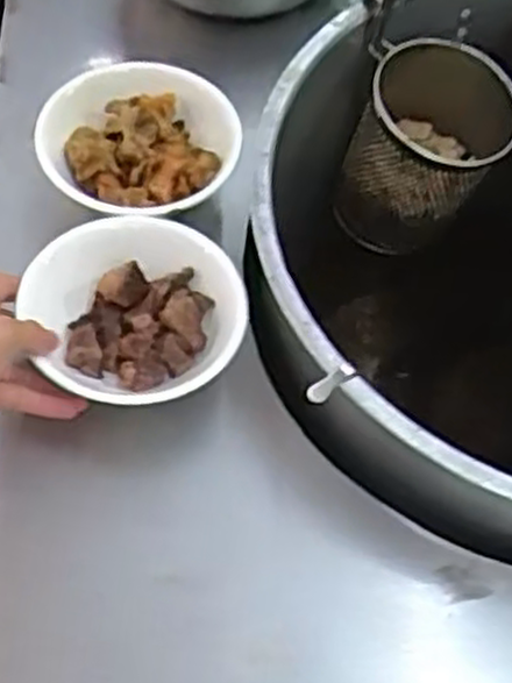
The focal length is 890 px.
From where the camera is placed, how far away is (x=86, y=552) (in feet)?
1.714

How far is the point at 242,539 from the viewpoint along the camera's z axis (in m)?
0.531

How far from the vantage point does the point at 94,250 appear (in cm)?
60.3

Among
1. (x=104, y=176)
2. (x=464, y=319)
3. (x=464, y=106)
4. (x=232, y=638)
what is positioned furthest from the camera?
(x=464, y=319)

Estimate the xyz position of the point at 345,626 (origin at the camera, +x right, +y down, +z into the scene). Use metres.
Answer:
(0.051, 0.163, 0.493)

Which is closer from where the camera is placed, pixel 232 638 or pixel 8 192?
pixel 232 638

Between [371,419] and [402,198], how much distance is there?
0.903 ft

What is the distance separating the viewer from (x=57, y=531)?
531mm

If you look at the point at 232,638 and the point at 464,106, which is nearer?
the point at 232,638

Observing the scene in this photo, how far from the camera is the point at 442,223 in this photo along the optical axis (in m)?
0.729

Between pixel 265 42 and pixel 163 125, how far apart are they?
0.562ft

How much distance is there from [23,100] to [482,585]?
509 mm

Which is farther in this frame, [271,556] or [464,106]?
[464,106]

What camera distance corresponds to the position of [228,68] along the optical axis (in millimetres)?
802

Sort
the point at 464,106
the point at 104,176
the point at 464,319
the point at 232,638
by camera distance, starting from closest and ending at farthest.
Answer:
the point at 232,638 → the point at 104,176 → the point at 464,106 → the point at 464,319

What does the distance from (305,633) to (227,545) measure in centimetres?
7.3

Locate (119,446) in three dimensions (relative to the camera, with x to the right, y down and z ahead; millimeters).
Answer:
(-91, 70, 578)

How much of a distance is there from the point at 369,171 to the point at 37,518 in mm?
382

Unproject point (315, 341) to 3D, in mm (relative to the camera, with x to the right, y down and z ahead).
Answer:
(34, 2, 520)

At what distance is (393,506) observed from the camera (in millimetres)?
546

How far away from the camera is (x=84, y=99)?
679mm

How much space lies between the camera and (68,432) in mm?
582

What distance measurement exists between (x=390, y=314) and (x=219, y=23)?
0.347m
